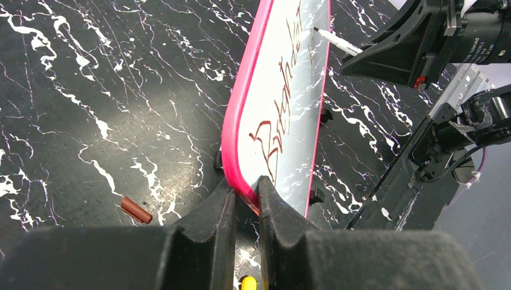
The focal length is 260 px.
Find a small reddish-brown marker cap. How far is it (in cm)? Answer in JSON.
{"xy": [132, 208], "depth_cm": 31.5}
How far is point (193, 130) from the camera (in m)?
0.384
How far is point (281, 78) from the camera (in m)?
0.172
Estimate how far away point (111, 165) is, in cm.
33.5
